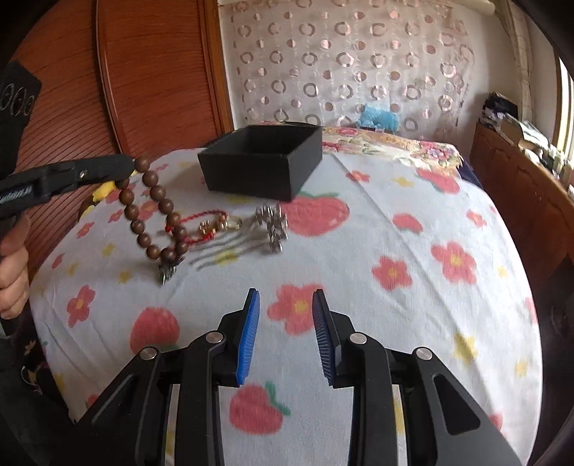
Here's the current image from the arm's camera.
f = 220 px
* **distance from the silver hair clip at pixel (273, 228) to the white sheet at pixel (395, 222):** 5 inches.
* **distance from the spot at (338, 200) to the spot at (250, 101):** 88 inches.
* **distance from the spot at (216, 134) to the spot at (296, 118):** 40 inches.
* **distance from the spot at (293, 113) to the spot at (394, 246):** 84 inches.
